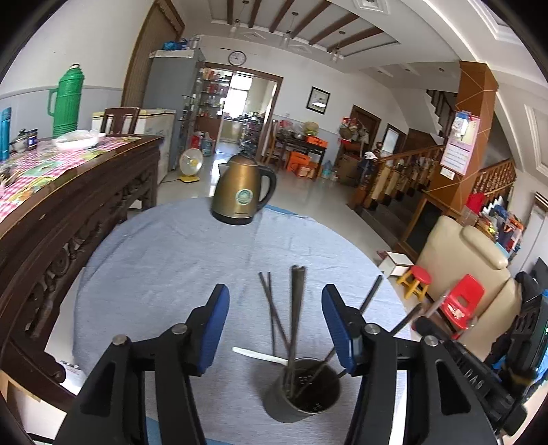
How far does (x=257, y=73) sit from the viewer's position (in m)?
3.44

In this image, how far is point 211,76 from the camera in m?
3.33

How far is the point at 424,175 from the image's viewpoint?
3.01m

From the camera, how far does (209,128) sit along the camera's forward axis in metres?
3.88

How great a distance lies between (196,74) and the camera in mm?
2279

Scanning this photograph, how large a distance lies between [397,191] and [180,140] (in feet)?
11.79

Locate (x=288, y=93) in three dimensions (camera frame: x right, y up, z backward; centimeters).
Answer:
(33.0, 307.9, -382.0)

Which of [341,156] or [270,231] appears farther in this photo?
[341,156]

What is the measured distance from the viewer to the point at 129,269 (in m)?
0.38

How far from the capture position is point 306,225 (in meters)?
0.82

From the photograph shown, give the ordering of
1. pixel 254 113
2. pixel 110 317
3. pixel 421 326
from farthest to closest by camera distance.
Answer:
pixel 254 113 → pixel 110 317 → pixel 421 326

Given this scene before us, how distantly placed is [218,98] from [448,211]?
4471mm

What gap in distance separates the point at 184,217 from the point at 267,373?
519 millimetres

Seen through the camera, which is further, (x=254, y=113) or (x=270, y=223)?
(x=254, y=113)

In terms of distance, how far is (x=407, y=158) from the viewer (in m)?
2.84

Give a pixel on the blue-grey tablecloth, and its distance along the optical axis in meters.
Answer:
(164, 274), 0.412 meters

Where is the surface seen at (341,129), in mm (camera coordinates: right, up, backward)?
(1642, 2519, -4397)

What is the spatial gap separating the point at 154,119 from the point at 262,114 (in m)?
3.39
